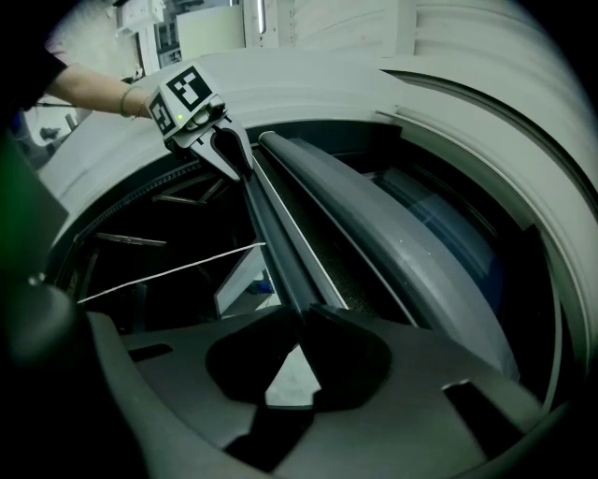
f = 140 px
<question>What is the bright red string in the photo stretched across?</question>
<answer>The string is white, not red.</answer>
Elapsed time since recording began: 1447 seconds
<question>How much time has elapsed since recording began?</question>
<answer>1447 seconds have elapsed since recording began.</answer>
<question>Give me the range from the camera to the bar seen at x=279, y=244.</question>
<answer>0.138 m</answer>
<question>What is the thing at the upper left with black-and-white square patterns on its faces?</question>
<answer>It is a hand-held gripper with printed visual markers on it.</answer>
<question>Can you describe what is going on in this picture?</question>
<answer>A wide-angle view looks into a large, pale, curved opening with dark bars and panels inside. A person's arm reaches in from the left, with a marker-covered gripper at the end of it. A thin cord runs across the dark interior, and parts of a room are visible behind.</answer>
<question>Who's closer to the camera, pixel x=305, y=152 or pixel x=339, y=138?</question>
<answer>pixel x=305, y=152</answer>
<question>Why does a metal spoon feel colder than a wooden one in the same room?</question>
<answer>Metal conducts heat away from your hand faster than wood does.</answer>
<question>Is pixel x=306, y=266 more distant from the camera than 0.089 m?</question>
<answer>yes</answer>
